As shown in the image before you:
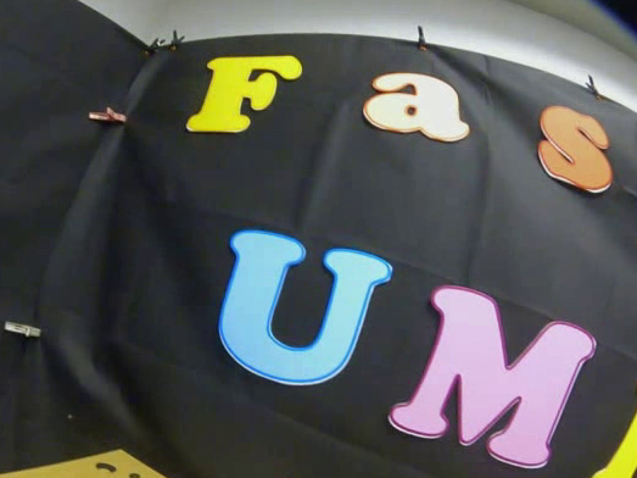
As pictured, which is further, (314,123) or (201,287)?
(314,123)

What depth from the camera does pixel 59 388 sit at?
0.763 m

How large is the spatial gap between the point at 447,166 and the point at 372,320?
39.2 centimetres

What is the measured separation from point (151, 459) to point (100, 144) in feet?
3.190

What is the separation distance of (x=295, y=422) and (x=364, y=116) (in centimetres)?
75.1

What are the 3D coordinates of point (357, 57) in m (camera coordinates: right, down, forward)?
(0.144, -0.551, 0.960)

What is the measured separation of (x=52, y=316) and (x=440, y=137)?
1.032 meters

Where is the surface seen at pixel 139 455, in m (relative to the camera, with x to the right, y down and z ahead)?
(-0.379, 0.550, 0.697)

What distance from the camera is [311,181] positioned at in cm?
84.8

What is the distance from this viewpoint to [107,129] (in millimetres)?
1020

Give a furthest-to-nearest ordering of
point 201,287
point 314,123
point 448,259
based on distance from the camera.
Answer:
1. point 314,123
2. point 201,287
3. point 448,259

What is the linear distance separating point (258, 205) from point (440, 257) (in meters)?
0.391

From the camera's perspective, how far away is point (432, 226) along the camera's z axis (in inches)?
29.71

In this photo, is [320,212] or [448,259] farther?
[320,212]

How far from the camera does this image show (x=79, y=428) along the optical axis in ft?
2.436

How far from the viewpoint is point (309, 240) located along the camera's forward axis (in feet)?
2.609

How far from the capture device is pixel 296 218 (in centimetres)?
82.1

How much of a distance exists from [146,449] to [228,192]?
2.290 feet

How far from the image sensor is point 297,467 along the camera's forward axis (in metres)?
0.626

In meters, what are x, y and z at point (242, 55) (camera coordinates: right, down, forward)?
(-0.163, -0.632, 1.061)

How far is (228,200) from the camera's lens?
34.52 inches

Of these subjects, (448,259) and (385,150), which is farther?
(385,150)

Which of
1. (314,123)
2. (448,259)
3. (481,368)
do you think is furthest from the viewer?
(314,123)
